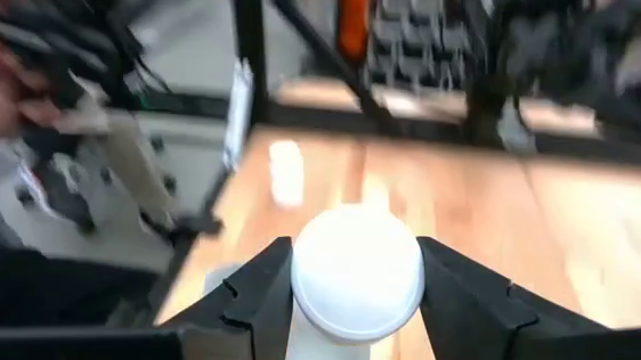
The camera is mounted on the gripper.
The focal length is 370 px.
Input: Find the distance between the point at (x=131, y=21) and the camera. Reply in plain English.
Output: That's 58.0 centimetres.
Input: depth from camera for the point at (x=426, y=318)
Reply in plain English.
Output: It's roughly 9.3 centimetres from the lens.
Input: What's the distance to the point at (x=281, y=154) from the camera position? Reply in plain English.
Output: Roughly 43.7 centimetres from the viewpoint.
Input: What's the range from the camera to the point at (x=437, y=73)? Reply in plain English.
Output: The camera is 216.3 centimetres from the point at (x=437, y=73).
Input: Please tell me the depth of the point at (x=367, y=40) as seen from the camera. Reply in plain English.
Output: Roughly 229.9 centimetres from the viewpoint.
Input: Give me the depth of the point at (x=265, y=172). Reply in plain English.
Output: It's 52.0 centimetres away.
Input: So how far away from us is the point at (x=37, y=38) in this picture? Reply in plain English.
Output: Roughly 41.8 centimetres from the viewpoint.
